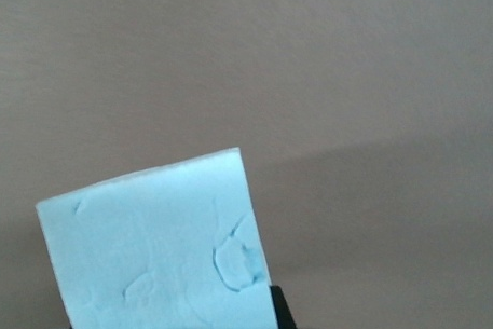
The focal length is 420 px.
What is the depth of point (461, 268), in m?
0.282
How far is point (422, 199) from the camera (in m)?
0.275
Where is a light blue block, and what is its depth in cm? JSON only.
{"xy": [156, 255], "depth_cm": 11.3}
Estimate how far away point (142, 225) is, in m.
0.113
